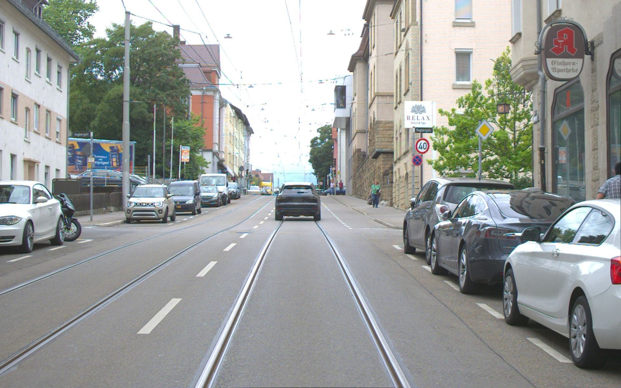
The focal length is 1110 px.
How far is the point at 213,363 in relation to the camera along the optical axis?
907 cm

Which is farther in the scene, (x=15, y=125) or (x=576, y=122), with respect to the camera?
(x=15, y=125)

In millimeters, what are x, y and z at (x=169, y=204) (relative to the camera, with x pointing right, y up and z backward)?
(-5546, -576, -44353)

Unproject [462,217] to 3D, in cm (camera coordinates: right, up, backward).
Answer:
(238, -43, -1717)

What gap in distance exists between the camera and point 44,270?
17.6 meters

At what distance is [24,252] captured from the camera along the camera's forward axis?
852 inches

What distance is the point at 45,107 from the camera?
2176 inches

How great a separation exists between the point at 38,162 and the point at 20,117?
3291 mm

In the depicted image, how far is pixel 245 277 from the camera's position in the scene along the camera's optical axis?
660 inches

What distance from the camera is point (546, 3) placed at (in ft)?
87.6

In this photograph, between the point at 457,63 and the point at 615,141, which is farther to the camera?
the point at 457,63

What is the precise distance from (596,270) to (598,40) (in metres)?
14.0

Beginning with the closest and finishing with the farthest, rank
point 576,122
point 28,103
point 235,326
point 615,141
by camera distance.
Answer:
point 235,326 → point 615,141 → point 576,122 → point 28,103

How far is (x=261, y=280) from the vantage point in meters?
16.3

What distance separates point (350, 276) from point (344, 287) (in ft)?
5.58

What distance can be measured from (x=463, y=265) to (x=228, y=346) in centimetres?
684

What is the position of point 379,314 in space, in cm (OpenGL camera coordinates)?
(80, -138, -1237)

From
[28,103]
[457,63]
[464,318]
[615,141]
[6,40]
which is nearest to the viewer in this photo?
[464,318]

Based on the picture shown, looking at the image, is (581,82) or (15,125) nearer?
(581,82)

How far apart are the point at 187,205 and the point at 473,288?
40452 mm

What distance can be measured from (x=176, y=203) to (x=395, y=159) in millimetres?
34589

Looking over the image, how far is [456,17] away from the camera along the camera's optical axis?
57.2 m

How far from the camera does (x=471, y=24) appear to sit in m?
57.1
